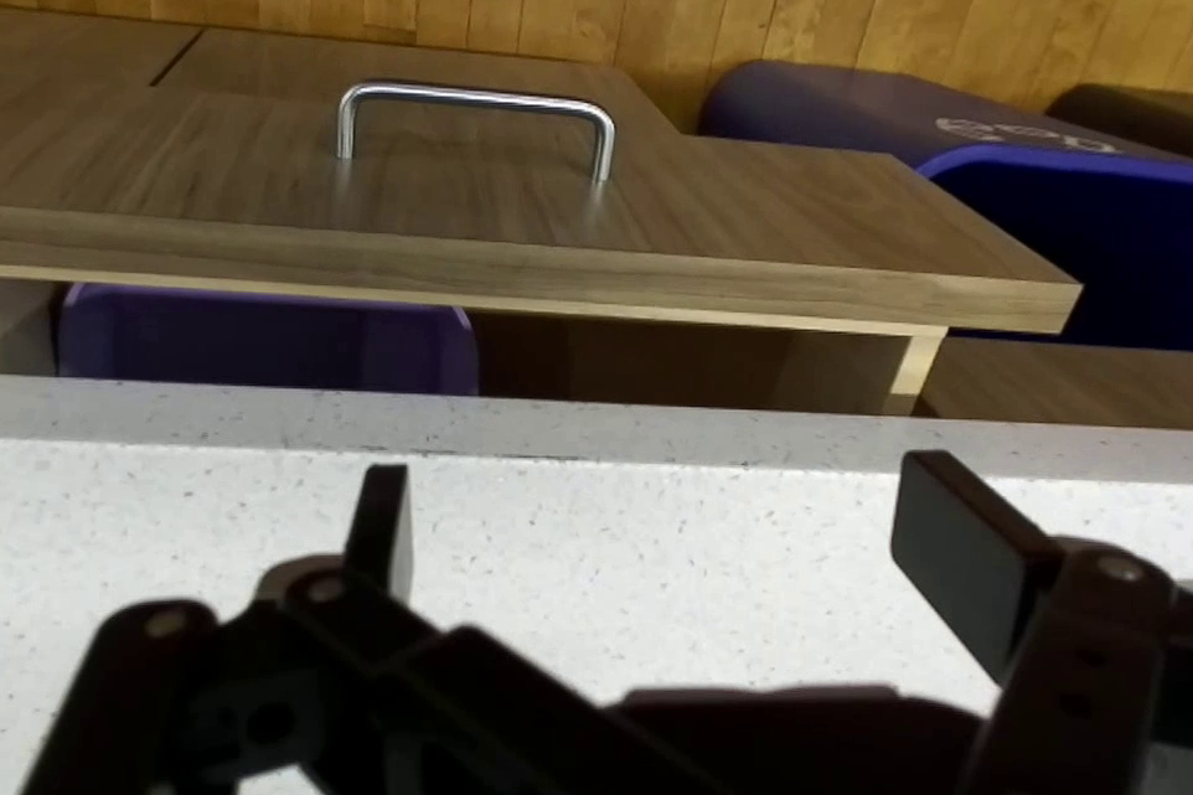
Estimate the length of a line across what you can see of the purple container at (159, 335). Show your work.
Real span ≈ 17.7 cm
Opposite edges: (58, 329), (475, 351)
Apparent span = √((475 − 58)² + (351 − 329)²) = 418 px
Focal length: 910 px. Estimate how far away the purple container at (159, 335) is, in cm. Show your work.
Depth = focal length × real span / apparent span = 910 × 17.7 / 418 = 38.5 cm
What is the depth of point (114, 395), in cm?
29.2
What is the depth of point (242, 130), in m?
0.369
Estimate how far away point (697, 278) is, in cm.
31.3
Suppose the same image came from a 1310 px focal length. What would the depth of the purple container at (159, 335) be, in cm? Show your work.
Depth = focal length × real span / apparent span = 1310 × 17.7 / 418 = 55.5 cm
